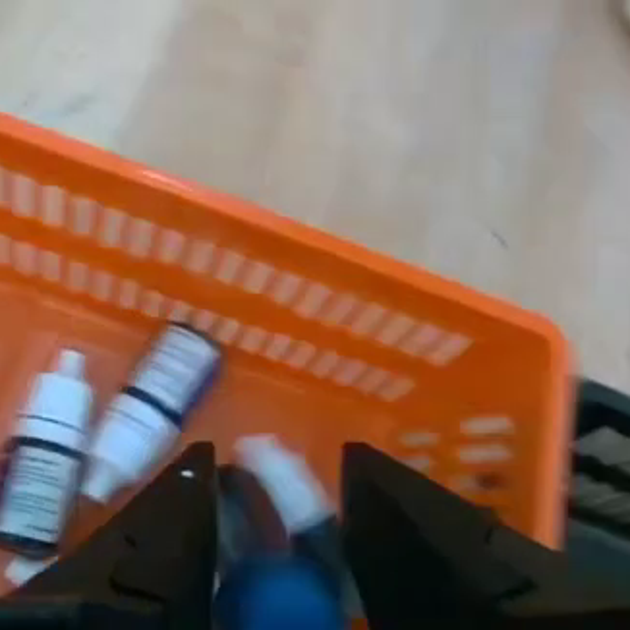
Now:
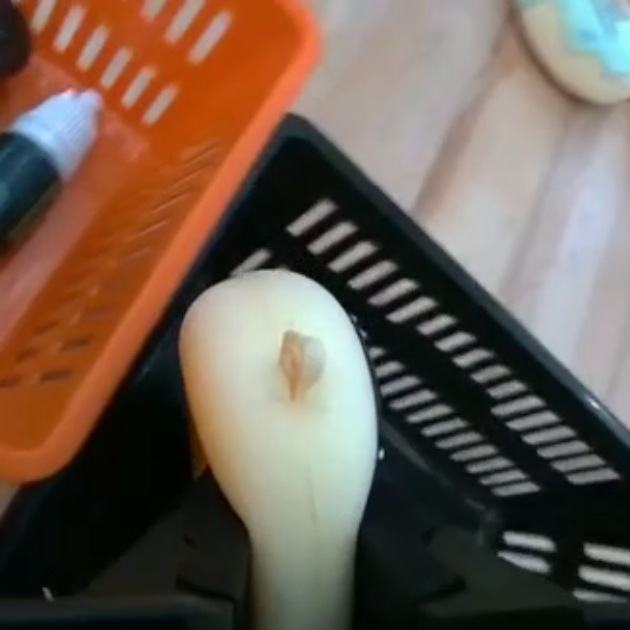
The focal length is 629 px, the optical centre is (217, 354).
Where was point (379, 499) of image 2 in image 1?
on the gripper
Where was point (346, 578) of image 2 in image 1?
on the gripper
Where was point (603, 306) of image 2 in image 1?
out of view
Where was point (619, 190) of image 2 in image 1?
out of view
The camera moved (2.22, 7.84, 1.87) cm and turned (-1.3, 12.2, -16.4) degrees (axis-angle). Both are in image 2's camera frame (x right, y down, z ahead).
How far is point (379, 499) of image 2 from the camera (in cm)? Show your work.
Same point in image 1: it moves with the camera, so can't triangulate
Depth ≈ 8.2 cm
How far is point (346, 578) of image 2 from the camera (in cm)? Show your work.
Same point in image 1: it moves with the camera, so can't triangulate
Depth ≈ 7.7 cm
